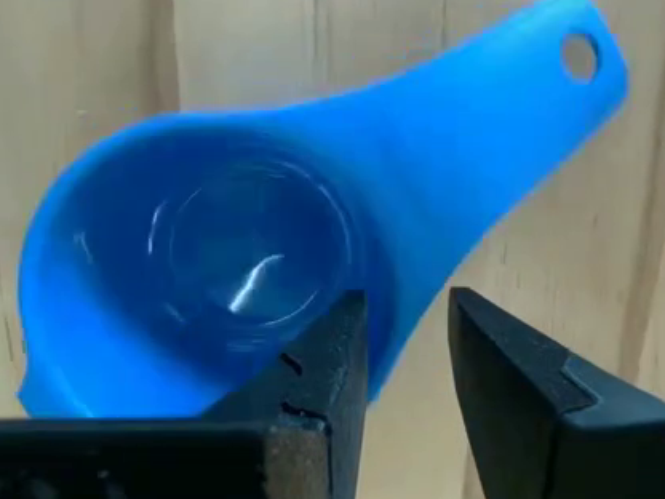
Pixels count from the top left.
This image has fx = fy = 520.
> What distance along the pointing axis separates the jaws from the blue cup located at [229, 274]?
Roughly 3.6 centimeters.
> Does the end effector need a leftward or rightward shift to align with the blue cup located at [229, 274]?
Left.
